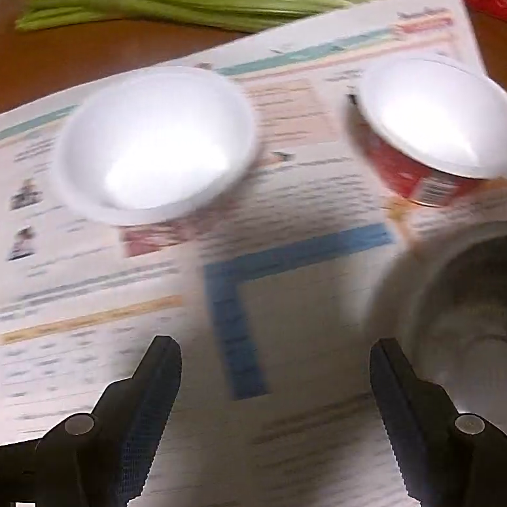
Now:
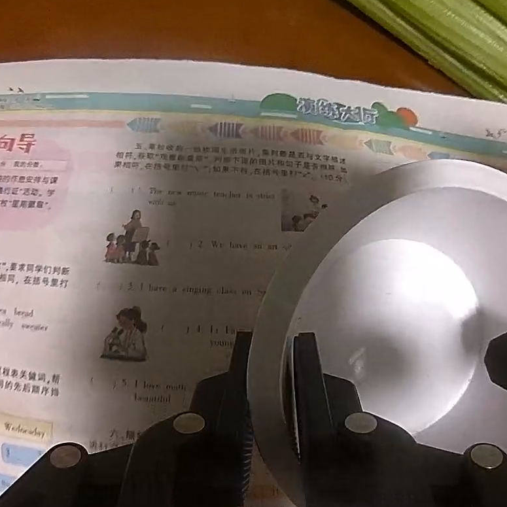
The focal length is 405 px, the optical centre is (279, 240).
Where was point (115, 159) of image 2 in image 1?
[17, 158]
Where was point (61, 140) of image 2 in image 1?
out of view
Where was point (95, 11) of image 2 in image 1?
[1, 88]
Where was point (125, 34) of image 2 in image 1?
[20, 93]
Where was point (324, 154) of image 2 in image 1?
hidden
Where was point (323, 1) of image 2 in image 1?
[147, 25]
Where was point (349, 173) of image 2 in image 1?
hidden
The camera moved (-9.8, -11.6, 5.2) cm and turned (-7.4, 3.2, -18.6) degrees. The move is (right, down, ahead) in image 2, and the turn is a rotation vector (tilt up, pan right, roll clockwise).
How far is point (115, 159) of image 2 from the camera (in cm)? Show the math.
In image 1: (17, 158)
Lens distortion: too large to triangulate
Depth by eye: about 17.5 cm
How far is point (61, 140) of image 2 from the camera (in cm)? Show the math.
In image 1: out of view, so can't triangulate
Depth by eye: about 17.3 cm
